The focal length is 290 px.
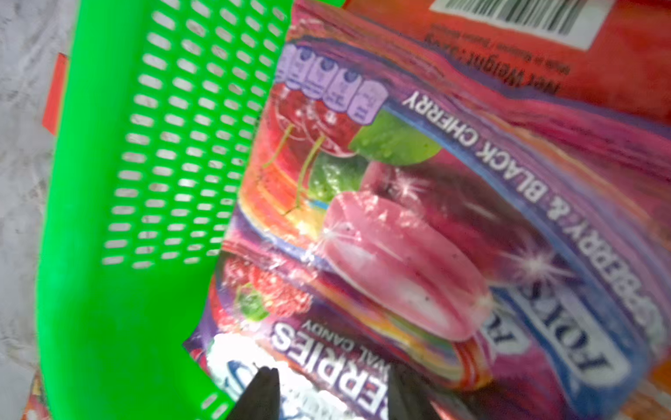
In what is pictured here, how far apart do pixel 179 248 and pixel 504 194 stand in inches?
5.65

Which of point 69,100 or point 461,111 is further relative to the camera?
point 69,100

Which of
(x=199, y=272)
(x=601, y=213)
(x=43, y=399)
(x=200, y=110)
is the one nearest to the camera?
(x=601, y=213)

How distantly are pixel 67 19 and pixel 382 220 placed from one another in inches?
14.93

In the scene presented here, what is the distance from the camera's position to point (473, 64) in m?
0.086

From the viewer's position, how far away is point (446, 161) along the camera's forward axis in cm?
7.1

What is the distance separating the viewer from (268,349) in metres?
0.101

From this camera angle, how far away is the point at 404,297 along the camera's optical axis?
0.078 m

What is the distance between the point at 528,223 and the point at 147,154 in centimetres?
13.5

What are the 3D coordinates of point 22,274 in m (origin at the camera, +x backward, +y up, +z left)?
(-0.320, -0.066, 0.346)

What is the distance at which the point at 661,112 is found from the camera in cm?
7.1

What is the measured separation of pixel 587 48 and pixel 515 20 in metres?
0.020

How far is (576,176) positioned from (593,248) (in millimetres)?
15

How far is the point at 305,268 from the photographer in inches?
3.53

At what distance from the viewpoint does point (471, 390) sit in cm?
7.5

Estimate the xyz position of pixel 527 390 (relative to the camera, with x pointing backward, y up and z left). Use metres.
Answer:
(-0.069, -0.040, -0.045)

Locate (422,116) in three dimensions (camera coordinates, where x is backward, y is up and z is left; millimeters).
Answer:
(-75, 22, -22)

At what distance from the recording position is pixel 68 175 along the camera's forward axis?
108 mm

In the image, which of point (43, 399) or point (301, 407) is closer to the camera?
point (301, 407)

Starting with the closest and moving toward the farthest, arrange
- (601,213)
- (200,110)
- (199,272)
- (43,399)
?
(601,213) < (200,110) < (199,272) < (43,399)

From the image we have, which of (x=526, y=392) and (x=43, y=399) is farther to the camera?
(x=43, y=399)

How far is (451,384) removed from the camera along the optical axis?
0.078 metres

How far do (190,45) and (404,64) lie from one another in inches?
3.49
